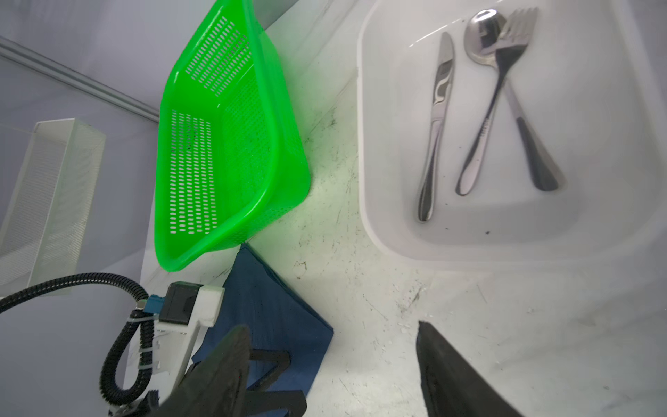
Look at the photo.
Would you agree or disagree that, from the camera's view, the knife at (445, 57) is not on the gripper's left?
agree
If the spoon at (485, 25) were reflected across the gripper in the camera view, which side of the gripper would it end up on, right or left?
left
